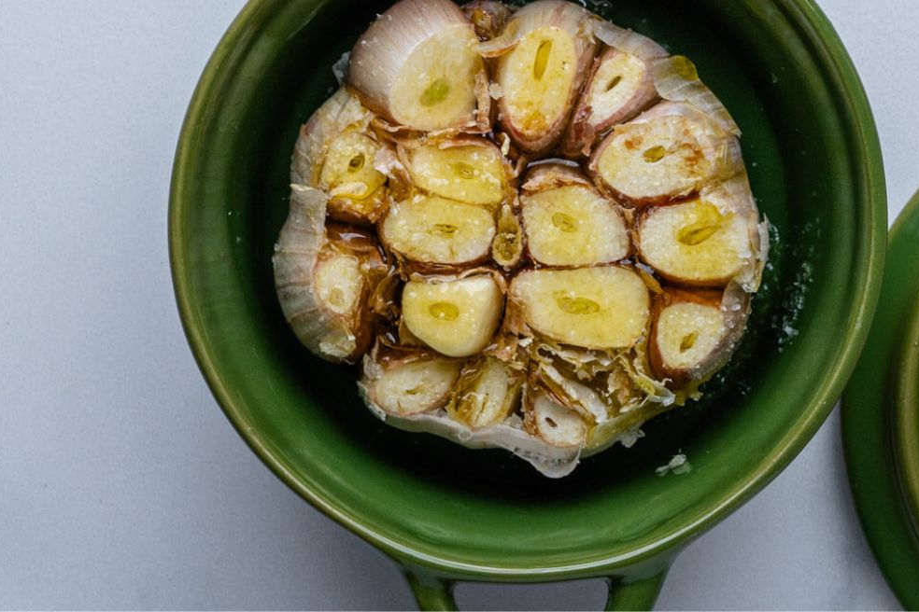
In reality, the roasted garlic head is 6.0 cm wide.
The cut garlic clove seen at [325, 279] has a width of 1.4 cm.
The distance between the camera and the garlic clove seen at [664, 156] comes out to 20.9 cm.
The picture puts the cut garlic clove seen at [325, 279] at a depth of 20.9 cm.
